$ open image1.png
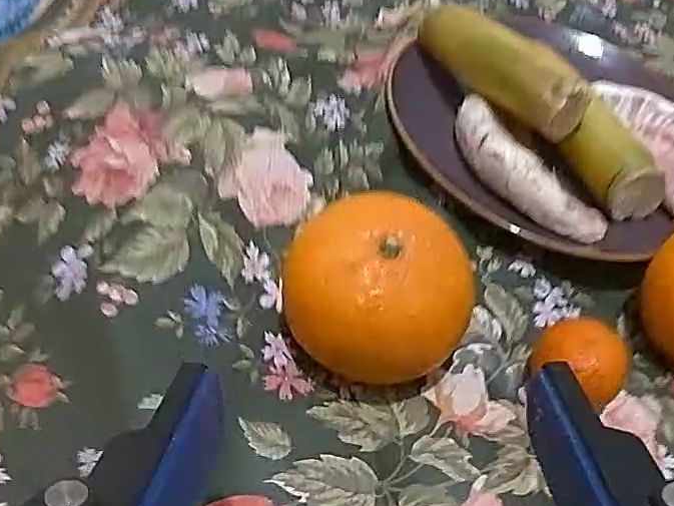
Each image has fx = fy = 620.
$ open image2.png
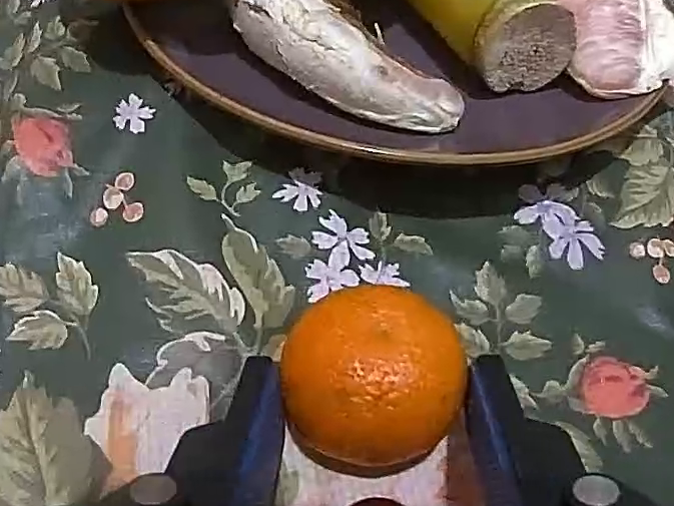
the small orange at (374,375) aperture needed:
3.5 cm
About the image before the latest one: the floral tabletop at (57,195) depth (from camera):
24.6 cm
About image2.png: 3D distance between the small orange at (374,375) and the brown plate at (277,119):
6.8 cm
